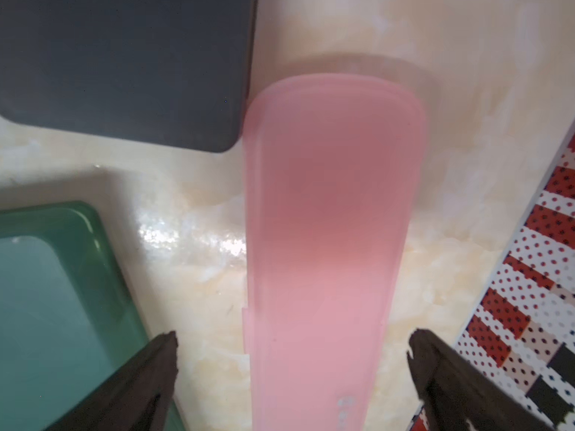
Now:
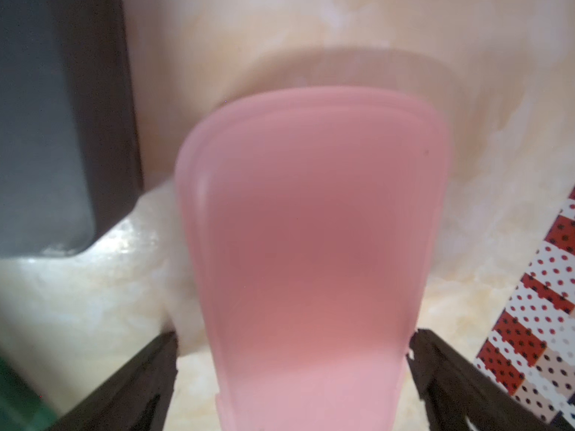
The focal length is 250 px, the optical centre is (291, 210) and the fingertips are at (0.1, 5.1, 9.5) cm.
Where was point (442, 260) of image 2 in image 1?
[443, 217]
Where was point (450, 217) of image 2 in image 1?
[451, 180]
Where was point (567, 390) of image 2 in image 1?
[546, 356]
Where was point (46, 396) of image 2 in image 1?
[135, 296]
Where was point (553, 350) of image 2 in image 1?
[536, 322]
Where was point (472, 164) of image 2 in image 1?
[470, 139]
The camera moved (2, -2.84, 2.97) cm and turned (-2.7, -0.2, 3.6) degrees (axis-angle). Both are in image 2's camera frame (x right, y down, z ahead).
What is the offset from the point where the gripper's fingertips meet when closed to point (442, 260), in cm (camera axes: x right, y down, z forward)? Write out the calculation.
Match in image 1: (443, 217)
Lens distortion: small
With the camera's turn undone = (443, 217) rotated by (2.7, 0.2, -3.6) degrees = (444, 196)
Parallax in y = 196 - 260 = -64 px
Pixels from centre = 196 - 210 = -14 px
Depth = (focal length × move down - pixels from centre × move ahead) / parallax = (250 × (-2.84) - (-14) × 2.97) / (-64) = (-710 - (-41.58)) / (-64) = -668.42 / (-64) = 10.4 cm
Right of the camera ≈ 6.3 cm
Down from the camera ≈ 1.9 cm
Offset = (right, down, depth) - fingertips = (6.3, 1.9, 10.4) - (0.1, 5.1, 9.5) = (6.2, -3.2, 0.9) cm
Between the fingers? no
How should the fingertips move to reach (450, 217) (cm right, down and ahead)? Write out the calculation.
Match in image 1: (451, 180)
Lens distortion: small
With the camera's turn undone = (451, 180) rotated by (2.7, 0.2, -3.6) degrees = (451, 158)
Parallax in y = 158 - 217 = -59 px
Pixels from centre = 158 - 210 = -52 px
Depth = (focal length × move down - pixels from centre × move ahead) / parallax = (250 × (-2.84) - (-52) × 2.97) / (-59) = (-710 - (-154.44)) / (-59) = -555.56 / (-59) = 9.4 cm
Right of the camera = (x - centre x) × depth / focal length = (450 - 291) × 9.4 / 250 = 6.0 cm
Down from the camera = (y - centre y) × depth / focal length = (217 - 210) × 9.4 / 250 = 0.3 cm
Offset = (right, down, depth) - fingertips = (6.0, 0.3, 9.4) - (0.1, 5.1, 9.5) = (5.9, -4.8, -0.1) cm
Between the fingers? no
